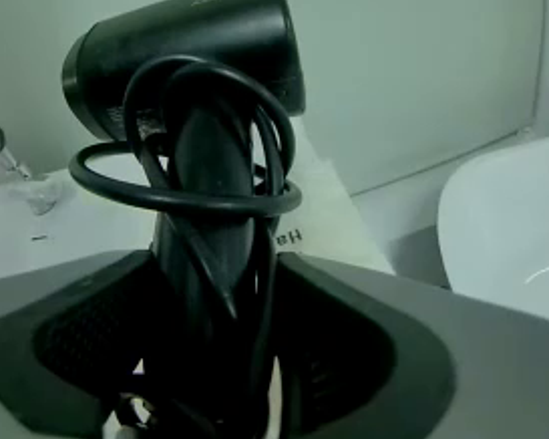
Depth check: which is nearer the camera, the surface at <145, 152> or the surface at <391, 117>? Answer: The surface at <145, 152>.
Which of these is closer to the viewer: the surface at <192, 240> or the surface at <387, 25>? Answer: The surface at <192, 240>.
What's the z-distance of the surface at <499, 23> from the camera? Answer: 0.600 m.
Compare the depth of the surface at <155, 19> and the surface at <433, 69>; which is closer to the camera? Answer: The surface at <155, 19>.
